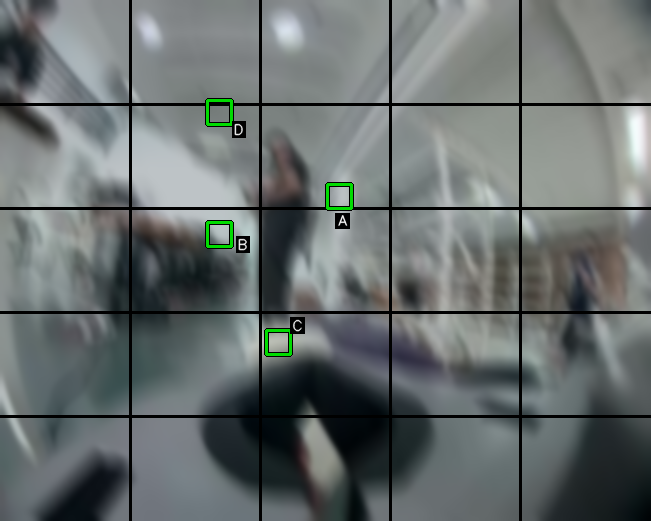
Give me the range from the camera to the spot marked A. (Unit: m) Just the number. 3.18
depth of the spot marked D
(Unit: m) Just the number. 5.08
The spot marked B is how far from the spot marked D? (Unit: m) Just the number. 5.34
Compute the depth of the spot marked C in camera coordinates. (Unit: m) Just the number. 0.40
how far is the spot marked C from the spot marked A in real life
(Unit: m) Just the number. 3.08
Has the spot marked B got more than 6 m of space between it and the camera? no
